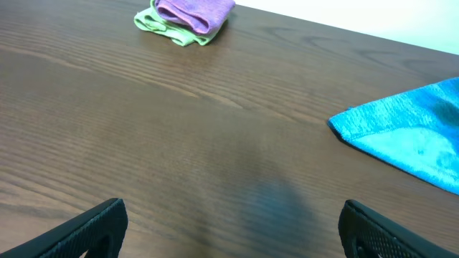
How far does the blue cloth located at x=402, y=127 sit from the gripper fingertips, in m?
0.315 m, roughly.
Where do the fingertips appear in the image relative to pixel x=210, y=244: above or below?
The fingertips appear above pixel x=210, y=244 in the image.
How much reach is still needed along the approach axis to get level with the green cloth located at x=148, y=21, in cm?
It's 36.4 cm.
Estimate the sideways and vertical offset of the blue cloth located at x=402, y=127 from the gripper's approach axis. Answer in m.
It's 0.230 m right and 0.061 m down in the gripper's frame.
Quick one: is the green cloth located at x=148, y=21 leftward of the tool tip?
yes
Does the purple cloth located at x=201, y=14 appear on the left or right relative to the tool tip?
The answer is left.
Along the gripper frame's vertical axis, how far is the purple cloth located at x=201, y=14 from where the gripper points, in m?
It's 0.074 m up in the gripper's frame.
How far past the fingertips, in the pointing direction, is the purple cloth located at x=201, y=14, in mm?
Roughly 344 mm ahead of the tips.
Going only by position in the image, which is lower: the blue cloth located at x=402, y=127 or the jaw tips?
In the image, the jaw tips appear lower than the blue cloth located at x=402, y=127.
